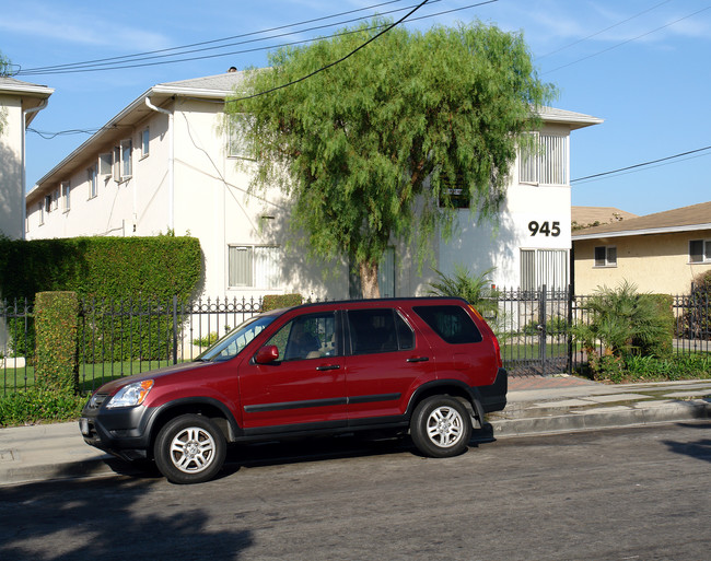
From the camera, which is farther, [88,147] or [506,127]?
[88,147]

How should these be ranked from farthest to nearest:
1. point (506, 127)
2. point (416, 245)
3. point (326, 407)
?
point (416, 245)
point (506, 127)
point (326, 407)

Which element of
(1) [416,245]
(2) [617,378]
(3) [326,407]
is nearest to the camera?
(3) [326,407]

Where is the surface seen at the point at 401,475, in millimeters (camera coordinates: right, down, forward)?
(485, 2031, 8102)

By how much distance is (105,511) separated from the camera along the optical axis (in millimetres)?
6945

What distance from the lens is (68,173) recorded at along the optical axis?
31844 mm

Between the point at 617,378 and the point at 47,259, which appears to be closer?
the point at 617,378

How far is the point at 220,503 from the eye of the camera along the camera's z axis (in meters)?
7.09

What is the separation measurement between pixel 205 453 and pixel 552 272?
1859 cm

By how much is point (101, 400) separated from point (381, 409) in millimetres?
3023

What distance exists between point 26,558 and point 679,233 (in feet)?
81.5

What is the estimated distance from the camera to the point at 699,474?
7816 mm

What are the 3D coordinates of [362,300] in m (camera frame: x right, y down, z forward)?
(0.08, 0.23, 9.05)

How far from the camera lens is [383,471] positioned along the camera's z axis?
8.31 meters

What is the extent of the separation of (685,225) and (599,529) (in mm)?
21443

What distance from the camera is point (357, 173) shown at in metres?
16.8

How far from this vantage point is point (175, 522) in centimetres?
645

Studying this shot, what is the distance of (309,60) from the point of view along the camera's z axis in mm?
17359

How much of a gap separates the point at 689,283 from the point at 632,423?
16.1 metres

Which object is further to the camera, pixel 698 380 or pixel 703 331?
pixel 703 331

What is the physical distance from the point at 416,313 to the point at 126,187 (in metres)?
17.7

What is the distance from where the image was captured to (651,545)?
554 cm

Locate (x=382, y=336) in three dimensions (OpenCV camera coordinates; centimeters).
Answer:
(30, 63, 880)
